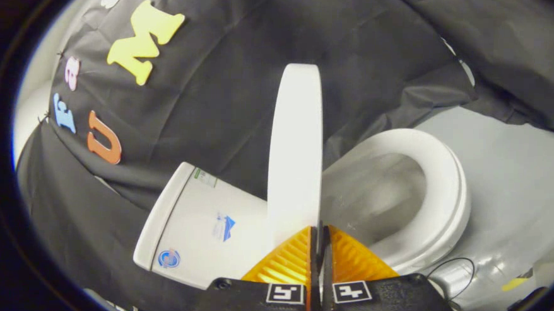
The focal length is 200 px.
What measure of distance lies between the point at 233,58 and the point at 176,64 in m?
0.27

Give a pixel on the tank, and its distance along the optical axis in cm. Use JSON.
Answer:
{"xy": [205, 226], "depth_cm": 42.8}

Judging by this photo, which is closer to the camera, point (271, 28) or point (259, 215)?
point (259, 215)

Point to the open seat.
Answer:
[441,194]

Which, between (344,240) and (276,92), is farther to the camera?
(276,92)

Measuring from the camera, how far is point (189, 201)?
45.5 centimetres

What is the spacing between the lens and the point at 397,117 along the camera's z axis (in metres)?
0.92

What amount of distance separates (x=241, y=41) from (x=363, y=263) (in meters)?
0.89

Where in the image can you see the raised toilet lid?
[295, 144]

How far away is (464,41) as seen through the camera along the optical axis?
34.3 cm

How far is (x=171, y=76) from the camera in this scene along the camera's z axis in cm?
75.9

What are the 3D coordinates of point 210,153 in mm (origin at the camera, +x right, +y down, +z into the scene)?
(-353, -10, 1031)

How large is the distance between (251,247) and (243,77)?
0.74 m

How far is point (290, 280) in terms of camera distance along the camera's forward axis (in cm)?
7.8

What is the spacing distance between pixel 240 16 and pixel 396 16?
0.66 m

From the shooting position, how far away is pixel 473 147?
0.47 m

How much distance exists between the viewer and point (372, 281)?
0.06m

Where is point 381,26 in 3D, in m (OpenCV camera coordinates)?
(0.411, -0.641, 0.606)

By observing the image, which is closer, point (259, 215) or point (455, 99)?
point (259, 215)

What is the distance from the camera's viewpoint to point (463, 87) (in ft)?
2.00
